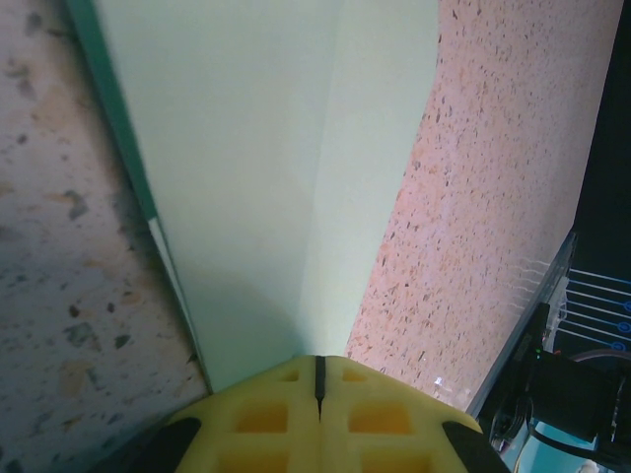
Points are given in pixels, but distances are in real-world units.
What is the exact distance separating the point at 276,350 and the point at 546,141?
0.876 feet

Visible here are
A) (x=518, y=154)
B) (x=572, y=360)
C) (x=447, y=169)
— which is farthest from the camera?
(x=572, y=360)

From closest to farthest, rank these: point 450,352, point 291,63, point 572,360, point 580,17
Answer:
point 291,63 → point 450,352 → point 580,17 → point 572,360

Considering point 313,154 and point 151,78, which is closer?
point 151,78

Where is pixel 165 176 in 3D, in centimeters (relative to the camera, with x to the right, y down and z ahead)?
(-2.2, -0.9, 5.7)

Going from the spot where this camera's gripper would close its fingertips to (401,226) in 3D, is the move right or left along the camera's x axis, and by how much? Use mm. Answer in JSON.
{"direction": "right", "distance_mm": 26}

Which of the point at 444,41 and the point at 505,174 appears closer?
the point at 444,41

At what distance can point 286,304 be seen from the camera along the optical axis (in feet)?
0.280

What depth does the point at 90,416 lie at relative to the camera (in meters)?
0.056

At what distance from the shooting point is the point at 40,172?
0.147 feet

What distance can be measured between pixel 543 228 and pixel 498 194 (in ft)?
0.580

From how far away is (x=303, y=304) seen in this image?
0.297 feet

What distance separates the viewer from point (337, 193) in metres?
0.092

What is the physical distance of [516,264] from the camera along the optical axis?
0.905 ft

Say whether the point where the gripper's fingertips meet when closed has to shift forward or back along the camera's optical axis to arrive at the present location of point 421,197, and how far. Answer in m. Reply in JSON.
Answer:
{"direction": "forward", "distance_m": 0.034}

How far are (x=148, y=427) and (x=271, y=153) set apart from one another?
0.053 meters

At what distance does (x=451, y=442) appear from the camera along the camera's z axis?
0.055 m

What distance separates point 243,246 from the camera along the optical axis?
7.2 cm

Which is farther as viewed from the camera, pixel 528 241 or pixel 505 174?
pixel 528 241

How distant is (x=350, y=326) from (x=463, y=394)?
168 mm

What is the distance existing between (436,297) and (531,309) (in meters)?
0.290

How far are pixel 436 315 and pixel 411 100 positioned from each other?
9.5 cm

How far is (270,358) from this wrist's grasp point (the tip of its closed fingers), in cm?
1.6

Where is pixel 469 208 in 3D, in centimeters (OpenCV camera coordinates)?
(6.7, -1.2, 16.7)

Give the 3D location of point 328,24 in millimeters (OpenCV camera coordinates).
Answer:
(3, -43, 77)

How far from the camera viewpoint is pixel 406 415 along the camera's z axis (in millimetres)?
67

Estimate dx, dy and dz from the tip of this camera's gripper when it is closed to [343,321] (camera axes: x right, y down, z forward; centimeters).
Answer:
(0.6, -1.1, 1.3)
